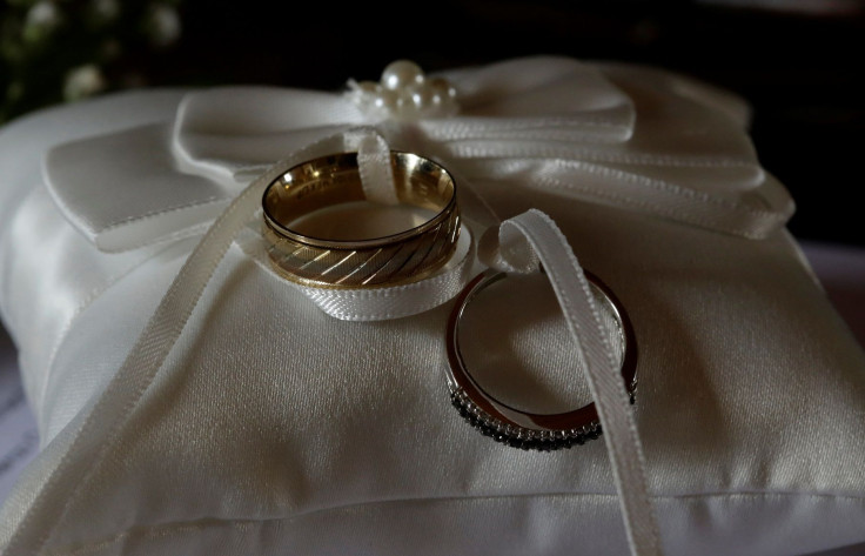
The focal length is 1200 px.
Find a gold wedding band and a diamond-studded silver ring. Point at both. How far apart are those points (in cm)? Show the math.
Gold wedding band: pixel (361, 252), depth ≈ 12.7 cm
Diamond-studded silver ring: pixel (518, 419), depth ≈ 12.6 cm
Gap in the image plane ≈ 2.4 cm
Depth gap = 12.7 - 12.6 = 0.1 cm
Distance = √(gap in the image plane² + depth gap²) = √(2.4² + 0.1²) = 2.4 cm
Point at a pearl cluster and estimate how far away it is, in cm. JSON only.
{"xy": [404, 94], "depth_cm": 15.7}
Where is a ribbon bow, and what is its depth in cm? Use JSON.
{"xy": [481, 145], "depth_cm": 15.3}
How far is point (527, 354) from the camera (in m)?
0.133
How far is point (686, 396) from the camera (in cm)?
13.4
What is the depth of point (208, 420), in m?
0.127
